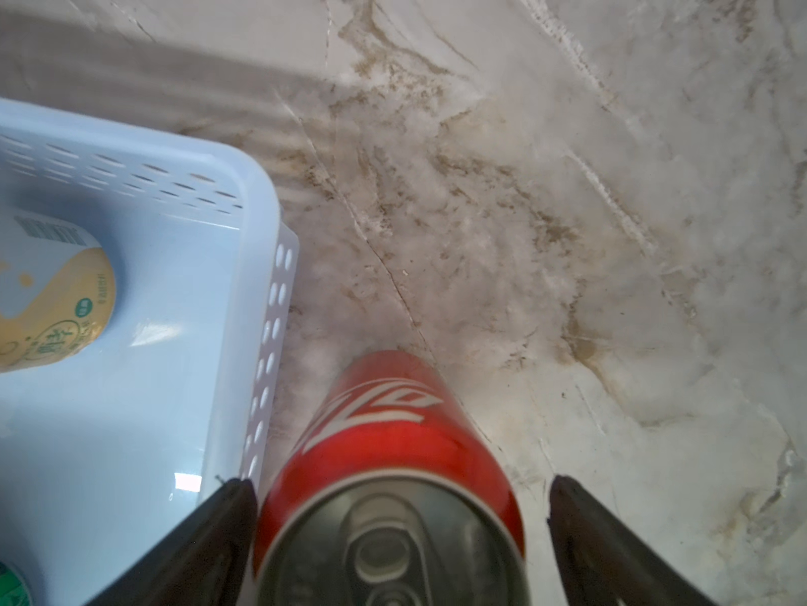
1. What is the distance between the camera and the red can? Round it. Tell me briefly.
From where the picture was taken, the red can is about 7 centimetres away.
